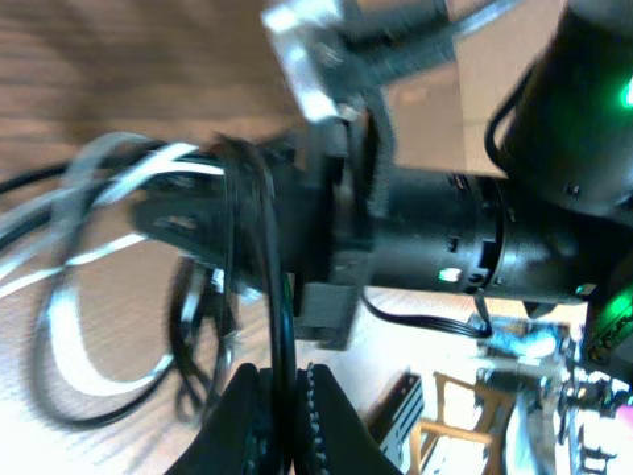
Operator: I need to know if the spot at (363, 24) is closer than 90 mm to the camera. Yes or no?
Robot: no
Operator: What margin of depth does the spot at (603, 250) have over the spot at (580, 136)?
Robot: approx. 33 mm
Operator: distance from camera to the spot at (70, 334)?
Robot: approx. 245 mm
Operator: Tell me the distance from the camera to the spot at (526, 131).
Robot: approx. 160 mm
